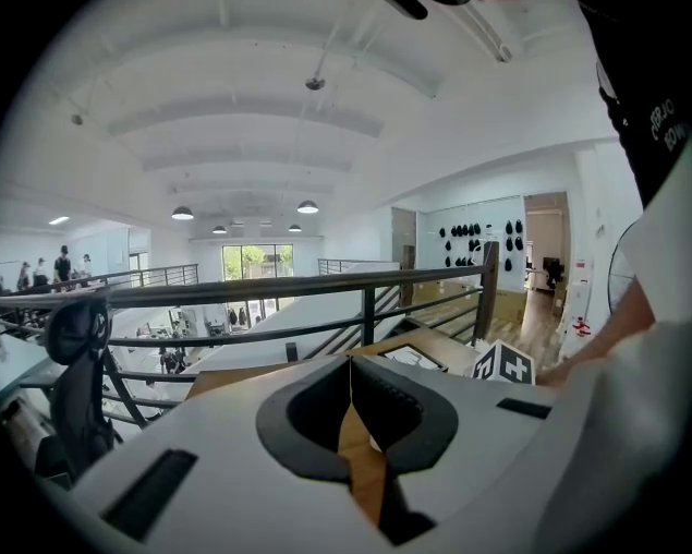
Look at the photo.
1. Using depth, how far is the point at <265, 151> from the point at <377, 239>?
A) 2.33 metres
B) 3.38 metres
B
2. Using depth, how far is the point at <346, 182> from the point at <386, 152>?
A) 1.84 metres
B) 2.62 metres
A
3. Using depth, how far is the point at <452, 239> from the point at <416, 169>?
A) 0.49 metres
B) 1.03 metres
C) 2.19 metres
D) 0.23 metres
C
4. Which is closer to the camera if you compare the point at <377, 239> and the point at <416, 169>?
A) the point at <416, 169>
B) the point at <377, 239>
A
